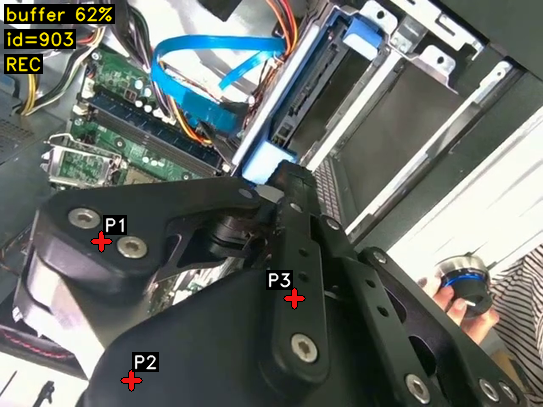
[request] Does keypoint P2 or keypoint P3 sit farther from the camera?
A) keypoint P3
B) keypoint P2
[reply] A)
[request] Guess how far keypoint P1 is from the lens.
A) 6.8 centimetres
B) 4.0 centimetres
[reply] A)
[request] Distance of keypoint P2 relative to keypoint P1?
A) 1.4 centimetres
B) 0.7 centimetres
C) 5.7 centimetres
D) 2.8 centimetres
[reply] D)
